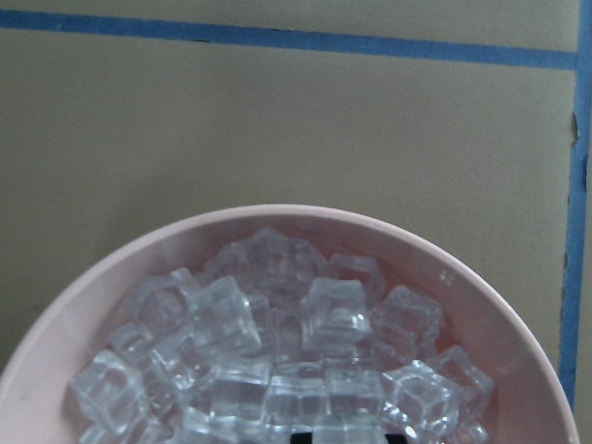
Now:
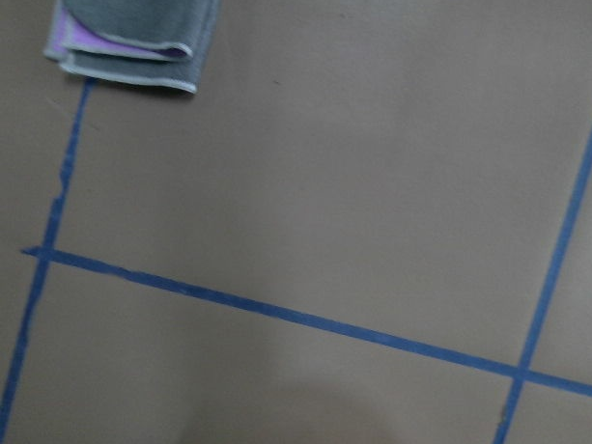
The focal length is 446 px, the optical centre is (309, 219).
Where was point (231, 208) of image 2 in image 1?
out of view
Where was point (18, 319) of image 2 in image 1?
out of view
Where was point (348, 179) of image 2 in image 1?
out of view
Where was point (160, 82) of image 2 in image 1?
out of view
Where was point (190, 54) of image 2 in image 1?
out of view
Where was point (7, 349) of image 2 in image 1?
out of view
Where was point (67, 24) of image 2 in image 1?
out of view
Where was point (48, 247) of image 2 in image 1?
out of view
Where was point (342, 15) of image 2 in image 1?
out of view
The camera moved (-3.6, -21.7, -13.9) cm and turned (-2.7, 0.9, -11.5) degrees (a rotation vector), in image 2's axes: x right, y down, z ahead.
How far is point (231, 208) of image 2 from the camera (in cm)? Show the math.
In image 1: out of view, so can't triangulate
Estimated depth ~ 36.2 cm
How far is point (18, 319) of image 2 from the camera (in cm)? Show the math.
In image 1: out of view, so can't triangulate
Estimated depth ~ 36.2 cm
